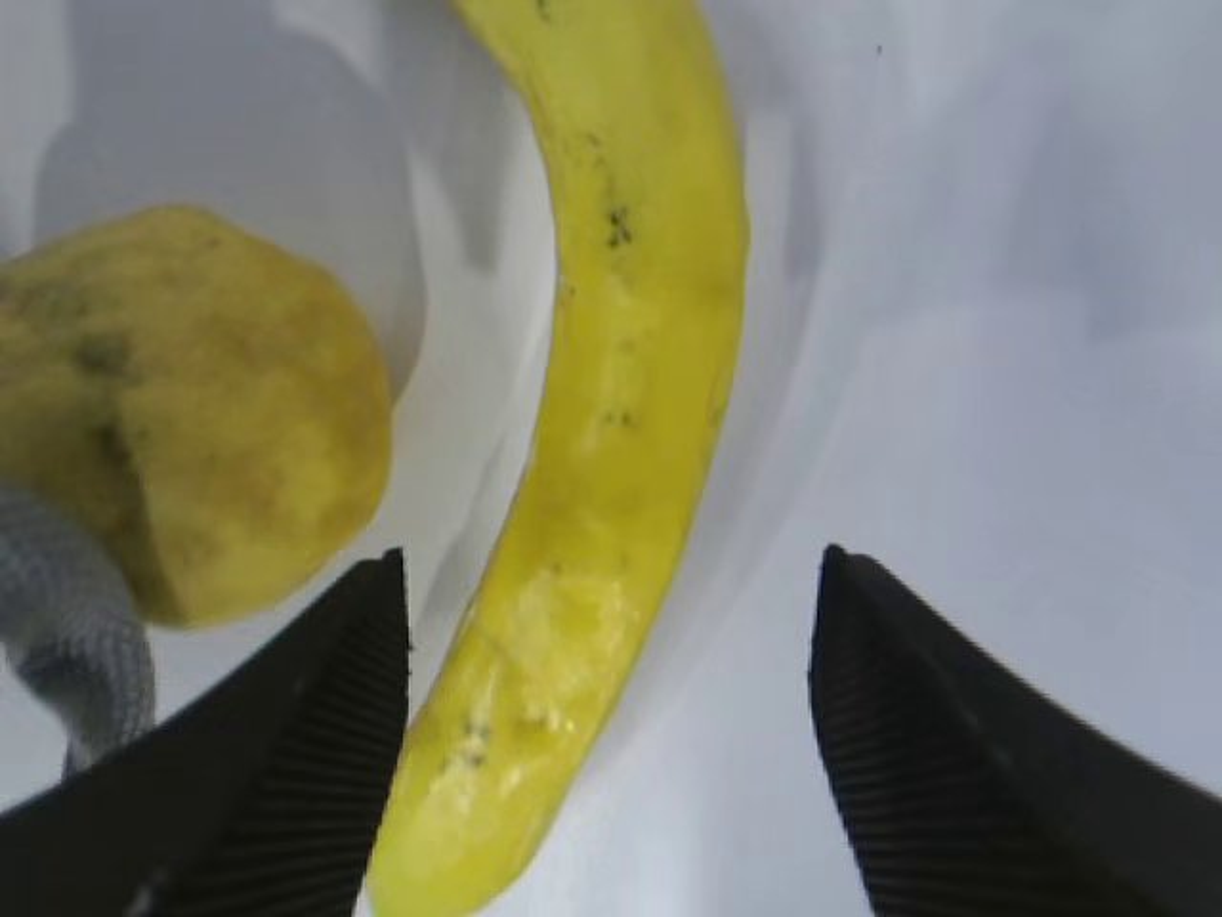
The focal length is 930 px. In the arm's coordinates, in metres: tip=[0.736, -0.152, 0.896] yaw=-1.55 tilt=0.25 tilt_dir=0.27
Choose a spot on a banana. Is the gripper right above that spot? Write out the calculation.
Banana: pixel (600, 421)
Where the gripper would land: (617, 517)
Offset right in the image ≈ -0.003 m
Offset up in the image ≈ 0.017 m
Image right, in the arm's axes = (cos(yaw), sin(yaw)) = (cos(-1.55), sin(-1.55)) = (0.021, -1.000)
Image up, in the arm's axes = (-sin(yaw), cos(yaw)) = (1.000, 0.021)
Move = offset right · image right + offset up · image up = -0.003 · (0.021, -1.000) + 0.017 · (1.000, 0.021) = (0.017, 0.003) m
New position = tip + move = (0.736, -0.152) + (0.017, 0.003) = (0.753, -0.149) m
Distance to move = √(0.017² + 0.003²) = 0.017 m
Lined up (within 0.02 m)? 0.017 < 0.02, so yes
